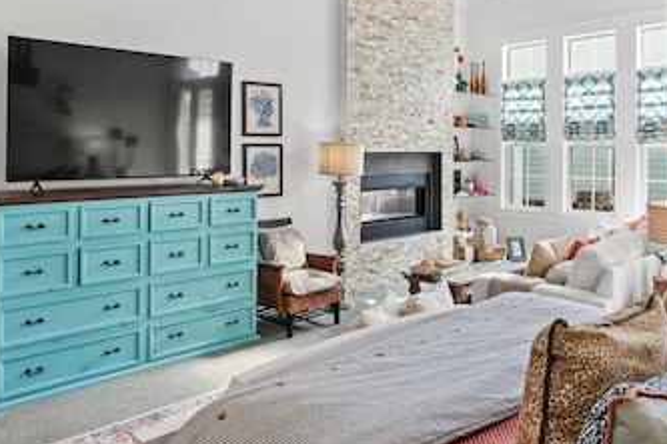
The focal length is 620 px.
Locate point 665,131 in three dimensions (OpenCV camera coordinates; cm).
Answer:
(328, -90, 583)

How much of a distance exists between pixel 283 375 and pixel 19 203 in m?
2.06

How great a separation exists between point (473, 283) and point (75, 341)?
8.11 ft

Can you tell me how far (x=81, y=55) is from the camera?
12.3 ft

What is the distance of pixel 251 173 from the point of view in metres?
5.08

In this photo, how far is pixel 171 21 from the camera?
4438mm

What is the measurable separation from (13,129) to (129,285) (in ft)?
3.66

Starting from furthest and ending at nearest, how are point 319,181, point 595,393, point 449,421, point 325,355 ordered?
point 319,181 → point 325,355 → point 449,421 → point 595,393

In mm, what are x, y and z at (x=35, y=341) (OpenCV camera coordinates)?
(-1597, 618, 3556)

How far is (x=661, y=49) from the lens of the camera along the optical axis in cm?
583

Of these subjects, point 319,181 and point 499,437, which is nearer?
point 499,437

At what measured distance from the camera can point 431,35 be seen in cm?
631

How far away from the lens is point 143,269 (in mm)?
3914

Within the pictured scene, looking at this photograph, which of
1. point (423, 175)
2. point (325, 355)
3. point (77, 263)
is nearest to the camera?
point (325, 355)

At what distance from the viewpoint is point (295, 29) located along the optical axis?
5.24 metres

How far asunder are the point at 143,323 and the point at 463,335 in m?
2.35

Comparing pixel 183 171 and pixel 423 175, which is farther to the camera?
pixel 423 175

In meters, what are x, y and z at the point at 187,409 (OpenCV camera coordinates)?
(-0.75, 0.96, 3.44)

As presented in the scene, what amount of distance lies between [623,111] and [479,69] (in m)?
1.82

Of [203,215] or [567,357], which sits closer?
[567,357]

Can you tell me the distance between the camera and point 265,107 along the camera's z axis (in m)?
5.10

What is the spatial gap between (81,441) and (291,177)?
2803mm

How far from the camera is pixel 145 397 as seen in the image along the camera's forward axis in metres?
3.64
